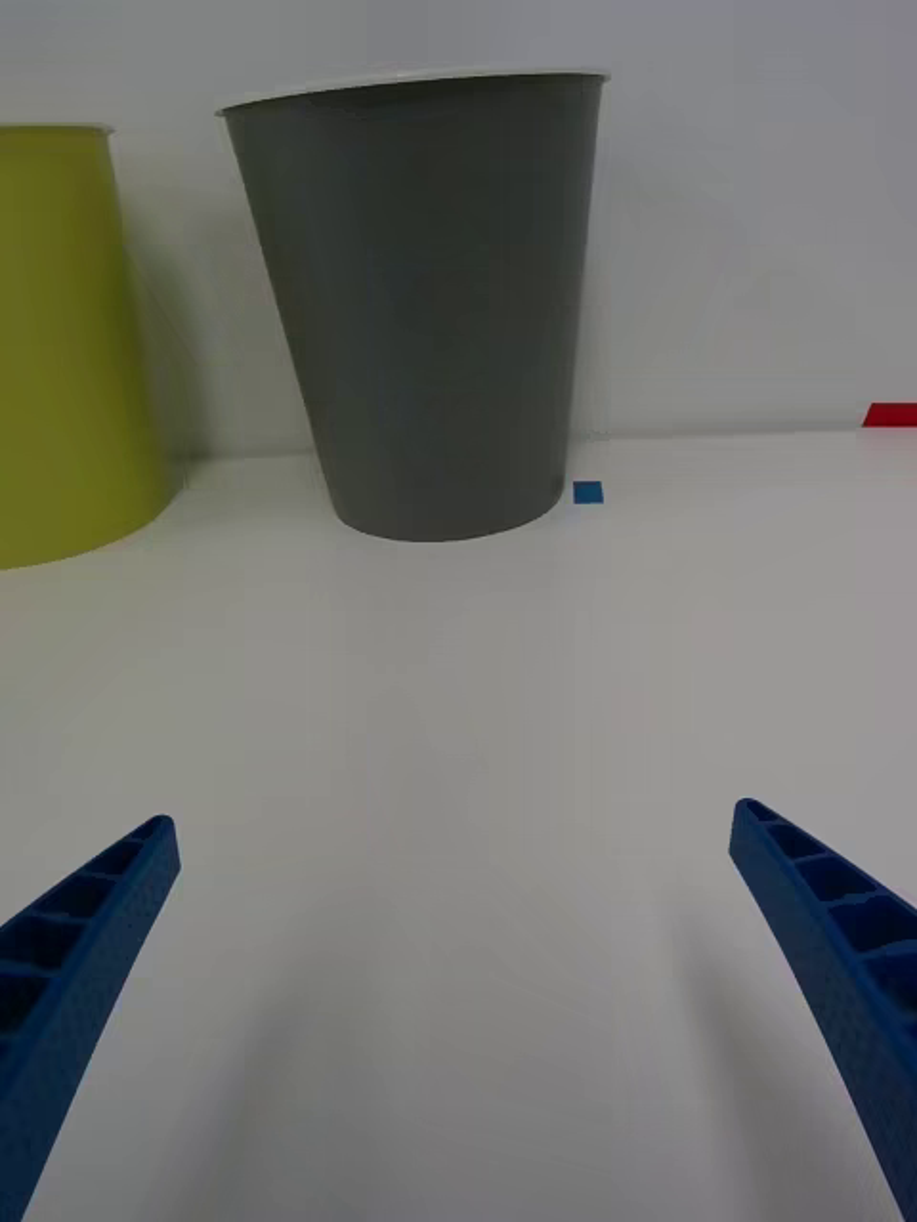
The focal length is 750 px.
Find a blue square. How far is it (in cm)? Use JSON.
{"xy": [581, 489], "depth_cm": 50.1}
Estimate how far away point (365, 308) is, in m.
0.37
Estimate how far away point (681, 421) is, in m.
0.57
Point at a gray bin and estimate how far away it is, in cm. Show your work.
Position in the image: (425, 281)
Edges: (412, 82), (444, 539)
Size in pixels = √((444 - 412)² + (539 - 82)²) = 458 px
Physical size ≈ 22.5 cm
Distance from the camera = focal length × physical size / size in pixels = 750 × 22.5 / 458 = 36.8 cm
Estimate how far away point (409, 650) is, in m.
0.35
